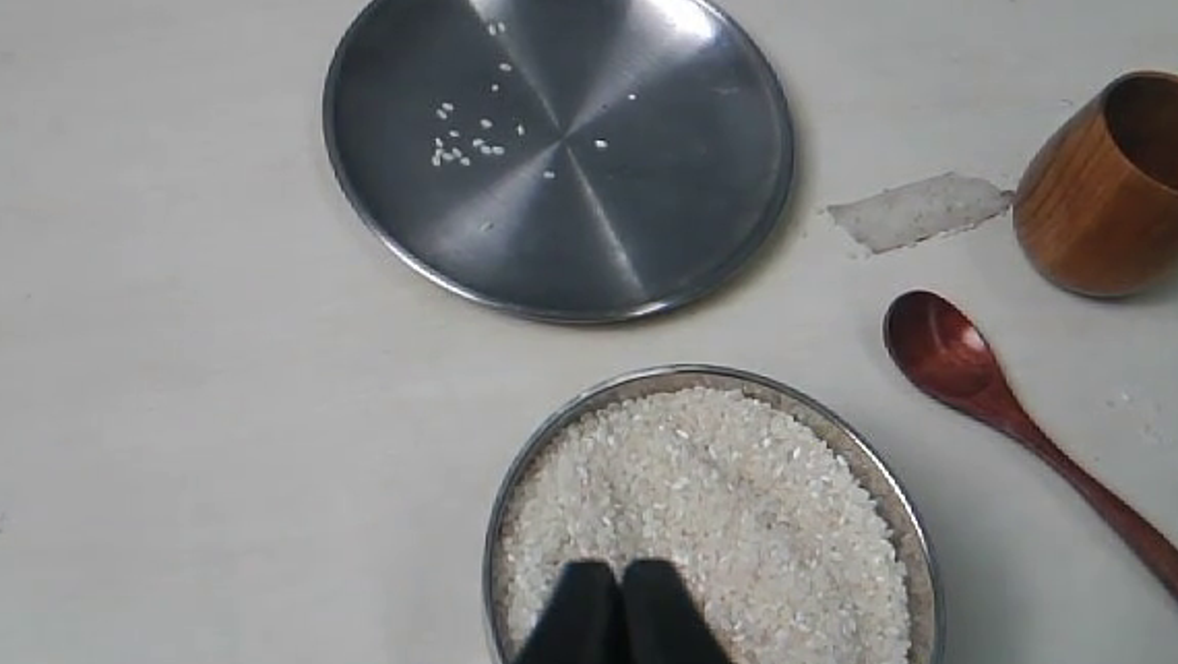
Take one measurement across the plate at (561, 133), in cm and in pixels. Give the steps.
True span ≈ 20.2 cm
Edges: (325, 133), (792, 133)
Span in the image = 792 − 325 = 467 px
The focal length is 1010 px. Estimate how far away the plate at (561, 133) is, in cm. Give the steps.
Distance = focal length × true span ÷ span in the image = 1010 × 20.2 ÷ 467 = 43.7 cm
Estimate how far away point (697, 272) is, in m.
0.422
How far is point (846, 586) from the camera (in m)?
0.317
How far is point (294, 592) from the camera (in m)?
0.340
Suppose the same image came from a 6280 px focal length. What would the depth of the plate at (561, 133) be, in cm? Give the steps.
Distance = focal length × true span ÷ span in the image = 6280 × 20.2 ÷ 467 = 271.6 cm
